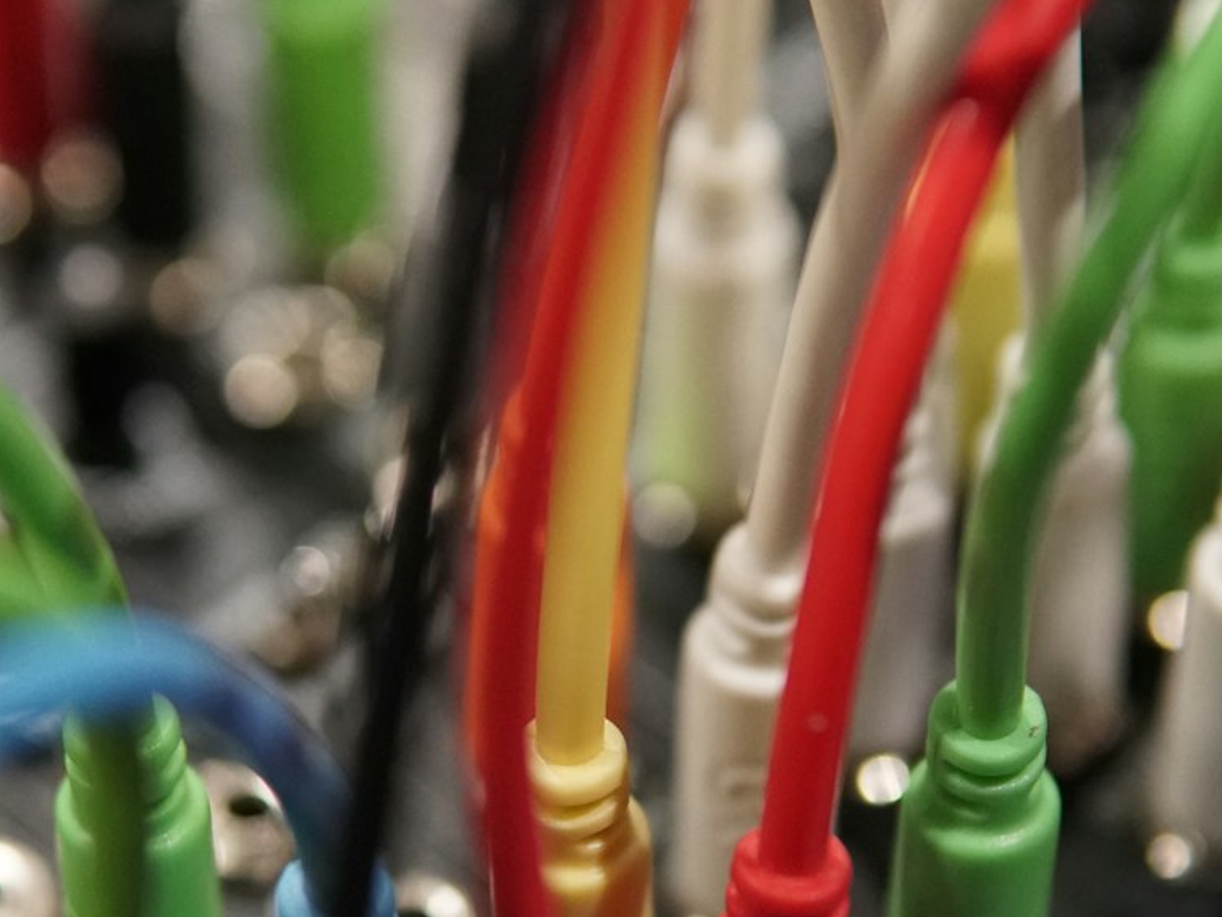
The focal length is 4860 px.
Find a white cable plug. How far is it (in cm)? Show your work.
Pixel: (1078, 566)
Edge pixels: (1085, 762), (1096, 359)
Size in pixels = sqrt((1096 - 1085)^2 + (762 - 359)^2) = 403 px
True size: about 2.4 cm
Distance = focal length * true size / size in pixels = 4860 * 2.4 / 403 = 28.9 cm
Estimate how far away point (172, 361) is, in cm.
32.5
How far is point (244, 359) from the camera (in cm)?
32.7
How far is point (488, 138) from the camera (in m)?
0.21
